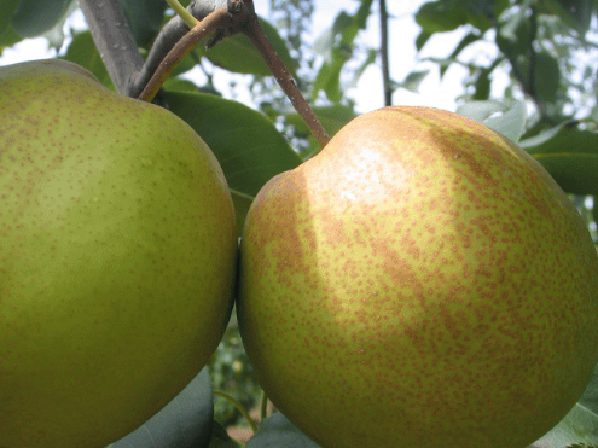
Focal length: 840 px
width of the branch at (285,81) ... 0.4 centimetres
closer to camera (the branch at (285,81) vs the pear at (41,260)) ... the pear
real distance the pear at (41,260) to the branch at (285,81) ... 7.8 centimetres
